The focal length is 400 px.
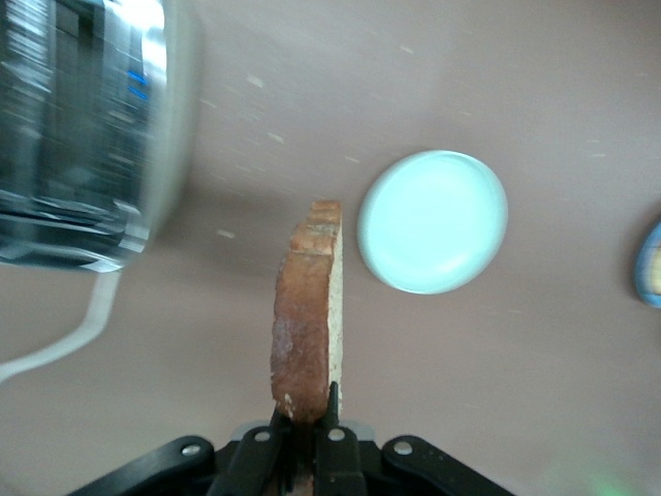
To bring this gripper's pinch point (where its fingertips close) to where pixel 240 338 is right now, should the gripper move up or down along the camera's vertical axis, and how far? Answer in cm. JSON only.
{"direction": "down", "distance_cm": 5.8}

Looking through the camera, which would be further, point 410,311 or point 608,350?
point 608,350

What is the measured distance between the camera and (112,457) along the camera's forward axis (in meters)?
0.596

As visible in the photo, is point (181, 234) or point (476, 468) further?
point (476, 468)

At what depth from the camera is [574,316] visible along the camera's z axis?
64.8 cm

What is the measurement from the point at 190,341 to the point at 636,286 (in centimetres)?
70.3

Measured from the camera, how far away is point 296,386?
12.1 cm

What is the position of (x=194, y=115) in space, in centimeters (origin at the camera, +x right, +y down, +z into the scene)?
(-15.8, -15.6, 45.2)

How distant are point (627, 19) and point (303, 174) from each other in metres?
0.450

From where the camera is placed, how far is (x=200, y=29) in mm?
424

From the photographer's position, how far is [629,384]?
0.725 meters

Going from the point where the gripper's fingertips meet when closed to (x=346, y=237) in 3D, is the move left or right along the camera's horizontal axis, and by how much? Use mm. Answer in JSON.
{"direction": "right", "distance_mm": 27}

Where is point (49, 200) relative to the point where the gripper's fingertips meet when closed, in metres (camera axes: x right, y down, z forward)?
(-0.210, -0.102, 0.142)

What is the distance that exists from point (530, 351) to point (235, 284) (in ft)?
1.600

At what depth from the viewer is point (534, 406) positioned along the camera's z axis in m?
0.704

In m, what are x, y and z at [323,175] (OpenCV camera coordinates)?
(-0.013, -0.097, 0.503)

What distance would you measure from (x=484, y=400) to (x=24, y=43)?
736 millimetres

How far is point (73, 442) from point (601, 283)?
0.839m

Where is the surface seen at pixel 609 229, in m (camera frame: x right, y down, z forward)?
(0.418, -0.034, 0.601)

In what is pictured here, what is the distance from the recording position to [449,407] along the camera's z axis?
0.671m

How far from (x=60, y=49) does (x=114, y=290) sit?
1.015 feet

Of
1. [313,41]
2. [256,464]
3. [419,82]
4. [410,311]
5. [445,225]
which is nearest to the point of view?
[256,464]

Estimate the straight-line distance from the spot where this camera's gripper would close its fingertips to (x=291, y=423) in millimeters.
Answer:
33

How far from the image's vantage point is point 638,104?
0.541 m

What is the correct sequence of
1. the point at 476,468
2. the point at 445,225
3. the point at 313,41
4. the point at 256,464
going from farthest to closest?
1. the point at 476,468
2. the point at 445,225
3. the point at 313,41
4. the point at 256,464

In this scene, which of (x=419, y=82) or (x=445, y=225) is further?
(x=445, y=225)

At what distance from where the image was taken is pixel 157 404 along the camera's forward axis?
57.7cm
